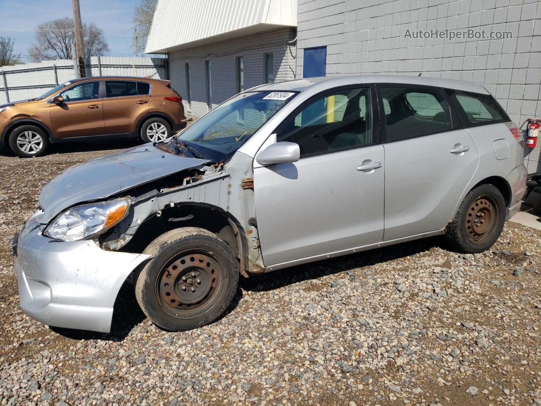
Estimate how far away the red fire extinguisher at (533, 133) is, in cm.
597.3
